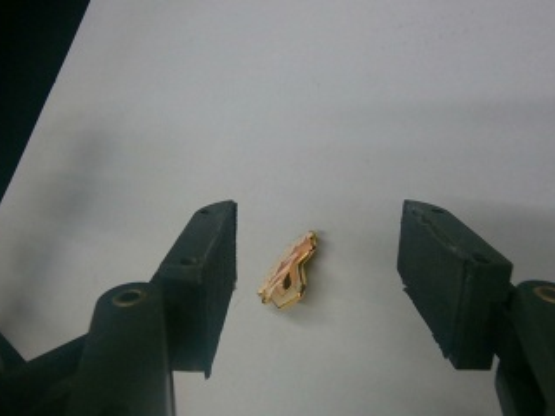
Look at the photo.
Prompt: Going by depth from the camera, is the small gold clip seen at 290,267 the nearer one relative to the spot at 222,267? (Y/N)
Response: N

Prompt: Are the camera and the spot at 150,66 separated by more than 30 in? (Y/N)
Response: N

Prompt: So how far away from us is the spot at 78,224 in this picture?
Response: 12.1 in

